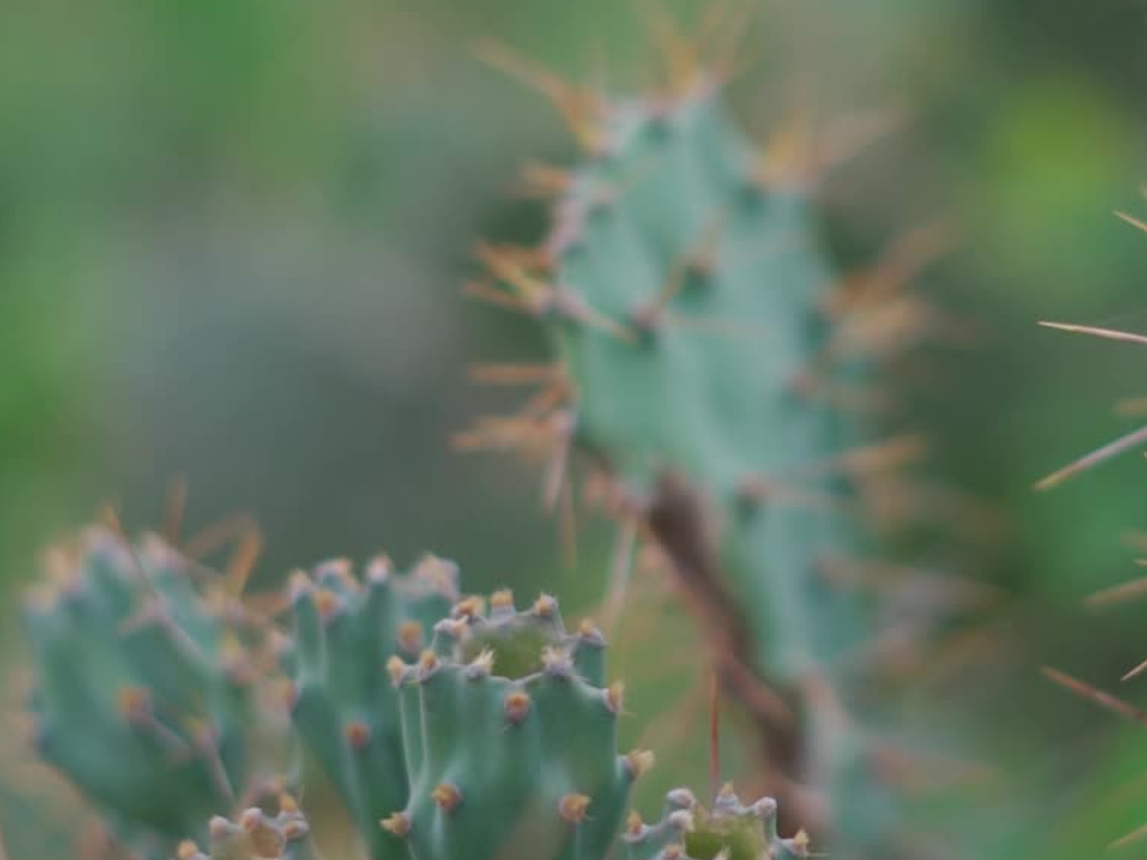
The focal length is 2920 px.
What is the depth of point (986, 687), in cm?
59.8
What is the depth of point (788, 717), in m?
0.470
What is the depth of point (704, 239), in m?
0.462
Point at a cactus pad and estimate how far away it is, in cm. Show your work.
Position in the image: (142, 690)
Edge pixels: (100, 528), (180, 838)
Apparent span = √((180 - 100)² + (838 - 528)²) = 320 px
Actual span ≈ 4.6 cm
Distance from the camera = focal length · actual span / apparent span = 2920 · 4.6 / 320 = 42.0 cm
